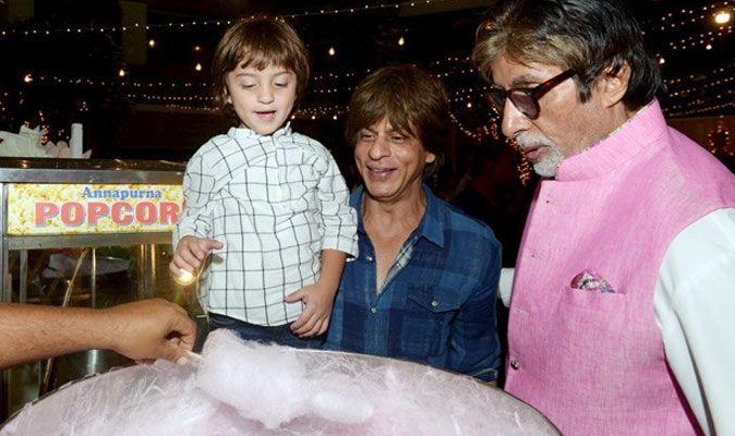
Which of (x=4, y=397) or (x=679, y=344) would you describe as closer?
(x=679, y=344)

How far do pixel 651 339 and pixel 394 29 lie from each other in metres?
8.87

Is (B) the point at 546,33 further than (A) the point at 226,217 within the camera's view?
No

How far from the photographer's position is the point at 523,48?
1.44 metres

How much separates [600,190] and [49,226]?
224cm

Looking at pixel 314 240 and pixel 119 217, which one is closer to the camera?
pixel 314 240

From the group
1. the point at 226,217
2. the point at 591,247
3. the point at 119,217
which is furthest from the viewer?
the point at 119,217

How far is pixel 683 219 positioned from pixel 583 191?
328 mm

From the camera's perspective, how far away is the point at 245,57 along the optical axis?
2.09 meters

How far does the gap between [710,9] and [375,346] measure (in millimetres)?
8564

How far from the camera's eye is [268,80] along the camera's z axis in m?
2.12

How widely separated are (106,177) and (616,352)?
2.23m

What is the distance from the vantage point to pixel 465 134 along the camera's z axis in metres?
10.8

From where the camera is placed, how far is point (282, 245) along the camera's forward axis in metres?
2.11

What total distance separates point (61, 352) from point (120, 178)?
1.68 m

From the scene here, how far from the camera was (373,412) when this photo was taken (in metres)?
0.94

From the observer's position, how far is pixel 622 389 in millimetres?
1197

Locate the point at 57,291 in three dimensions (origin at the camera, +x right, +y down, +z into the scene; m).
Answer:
(-2.37, 0.56, 4.26)

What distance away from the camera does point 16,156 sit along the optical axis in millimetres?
2727

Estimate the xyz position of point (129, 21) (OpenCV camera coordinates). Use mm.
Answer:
(-5565, -4597, 12989)

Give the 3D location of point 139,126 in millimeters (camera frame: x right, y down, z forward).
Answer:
(-5457, -2175, 13298)

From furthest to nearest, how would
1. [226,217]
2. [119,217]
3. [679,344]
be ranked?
[119,217]
[226,217]
[679,344]

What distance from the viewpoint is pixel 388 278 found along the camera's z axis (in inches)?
85.4
